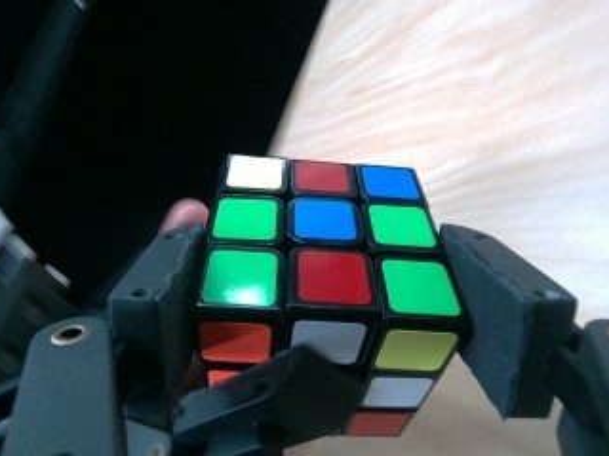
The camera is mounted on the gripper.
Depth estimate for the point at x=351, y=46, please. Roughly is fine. 44 centimetres
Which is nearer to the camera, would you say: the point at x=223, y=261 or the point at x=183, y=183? the point at x=223, y=261
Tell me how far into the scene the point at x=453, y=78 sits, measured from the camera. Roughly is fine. 26 centimetres
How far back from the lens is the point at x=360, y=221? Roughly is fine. 10 centimetres
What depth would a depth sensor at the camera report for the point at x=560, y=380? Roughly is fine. 7 centimetres
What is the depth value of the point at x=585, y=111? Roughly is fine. 18 centimetres
